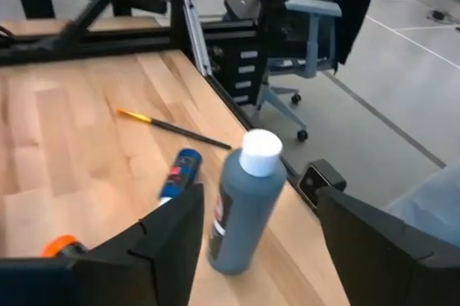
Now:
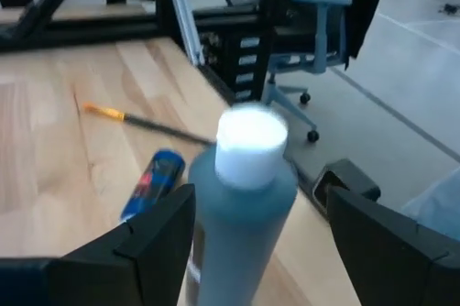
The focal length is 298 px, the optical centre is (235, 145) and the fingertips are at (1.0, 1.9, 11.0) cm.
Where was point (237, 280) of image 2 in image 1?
[245, 239]
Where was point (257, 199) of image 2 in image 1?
[263, 183]
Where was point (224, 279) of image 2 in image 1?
[240, 234]
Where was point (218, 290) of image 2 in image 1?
[235, 243]
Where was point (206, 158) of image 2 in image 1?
[234, 159]
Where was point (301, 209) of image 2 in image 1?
[288, 195]
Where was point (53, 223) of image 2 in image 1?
[106, 201]
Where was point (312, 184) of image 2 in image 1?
[298, 177]
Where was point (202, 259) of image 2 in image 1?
[227, 220]
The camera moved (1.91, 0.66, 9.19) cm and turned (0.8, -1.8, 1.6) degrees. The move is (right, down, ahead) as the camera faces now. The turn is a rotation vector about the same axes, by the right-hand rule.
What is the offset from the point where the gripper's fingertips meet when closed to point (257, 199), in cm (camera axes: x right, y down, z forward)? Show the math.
In image 1: (263, 183)
Lens distortion: small
Corrected for the turn = (263, 183) rotated by (-0.8, 1.8, -1.6) degrees = (274, 186)
Parallax in x = 274 - 257 = 17 px
Pixels from centre = 274 - 235 = 39 px
Depth = (focal length · move right - pixels from centre · move ahead) / parallax = (298 · 1.91 - 39 · 9.19) / 17 = (569.18 - 358.41) / 17 = 210.77 / 17 = 12.4 cm
Right of the camera = (x - centre x) · depth / focal length = (257 - 235) · 12.4 / 298 = 0.9 cm
Down from the camera = (y - centre y) · depth / focal length = (199 - 145) · 12.4 / 298 = 2.2 cm
Offset = (right, down, depth) - fingertips = (0.9, 2.2, 12.4) - (1.0, 1.9, 11.0) = (-0.1, 0.3, 1.4) cm
Between the fingers? maybe
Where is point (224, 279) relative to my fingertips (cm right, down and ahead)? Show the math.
In image 1: (240, 234)
Lens distortion: small
Corrected for the turn = (240, 234) rotated by (-0.8, 1.8, -1.6) degrees = (252, 238)
Parallax in y = 238 - 279 = -41 px
Pixels from centre = 238 - 145 = 93 px
Depth = (focal length · move down - pixels from centre · move ahead) / parallax = (298 · 0.66 - 93 · 9.19) / (-41) = (196.68 - 854.67) / (-41) = -657.99 / (-41) = 16.0 cm
Right of the camera = (x - centre x) · depth / focal length = (224 - 235) · 16.0 / 298 = -0.6 cm
Down from the camera = (y - centre y) · depth / focal length = (279 - 145) · 16.0 / 298 = 7.2 cm
Offset = (right, down, depth) - fingertips = (-0.6, 7.2, 16.0) - (1.0, 1.9, 11.0) = (-1.6, 5.3, 5.0) cm
Between the fingers? no
